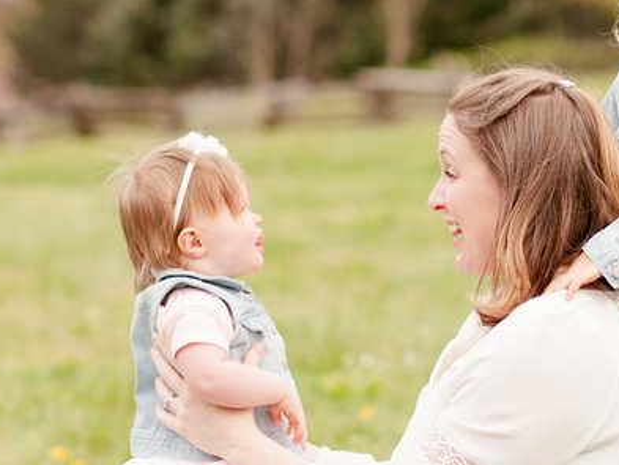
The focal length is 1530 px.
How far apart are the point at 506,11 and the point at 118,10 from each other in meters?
15.1

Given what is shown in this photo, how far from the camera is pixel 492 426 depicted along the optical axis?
2919 millimetres

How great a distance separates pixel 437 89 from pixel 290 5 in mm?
22995

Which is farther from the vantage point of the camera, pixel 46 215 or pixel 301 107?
pixel 301 107

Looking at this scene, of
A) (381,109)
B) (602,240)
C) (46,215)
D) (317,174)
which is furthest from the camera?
(381,109)

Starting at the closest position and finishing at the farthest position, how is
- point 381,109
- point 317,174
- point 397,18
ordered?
point 317,174, point 381,109, point 397,18

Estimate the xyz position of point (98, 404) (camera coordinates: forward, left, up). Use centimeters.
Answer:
(666, 91, -74)

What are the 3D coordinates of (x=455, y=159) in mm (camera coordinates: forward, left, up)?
(3136, -303, 150)

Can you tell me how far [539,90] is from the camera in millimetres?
3087

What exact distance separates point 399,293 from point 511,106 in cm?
614

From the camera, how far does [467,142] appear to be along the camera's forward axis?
10.2 feet

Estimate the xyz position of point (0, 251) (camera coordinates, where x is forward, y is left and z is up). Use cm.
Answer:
(1153, 229, -14)

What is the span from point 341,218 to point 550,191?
385 inches

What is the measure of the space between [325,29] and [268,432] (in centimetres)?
4845

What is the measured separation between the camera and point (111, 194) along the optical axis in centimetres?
371

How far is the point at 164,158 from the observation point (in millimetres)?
3323

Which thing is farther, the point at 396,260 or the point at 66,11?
the point at 66,11

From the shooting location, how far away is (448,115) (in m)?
3.22

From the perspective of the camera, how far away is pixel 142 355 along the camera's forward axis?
3354 mm

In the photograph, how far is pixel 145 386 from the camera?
331 cm

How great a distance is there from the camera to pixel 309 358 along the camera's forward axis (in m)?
7.37

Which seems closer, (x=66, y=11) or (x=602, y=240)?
(x=602, y=240)

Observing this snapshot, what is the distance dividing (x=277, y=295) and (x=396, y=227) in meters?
3.24
